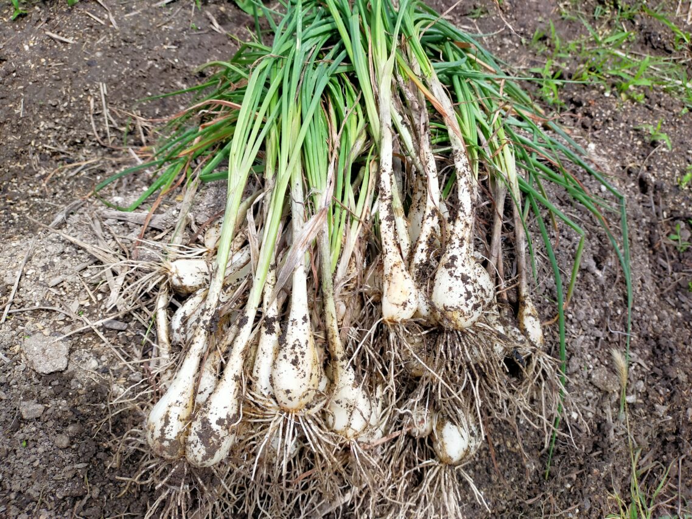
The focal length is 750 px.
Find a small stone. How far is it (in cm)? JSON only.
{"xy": [46, 353], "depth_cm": 47.8}
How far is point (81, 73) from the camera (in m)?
0.582
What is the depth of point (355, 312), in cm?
46.6
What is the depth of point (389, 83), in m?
0.480
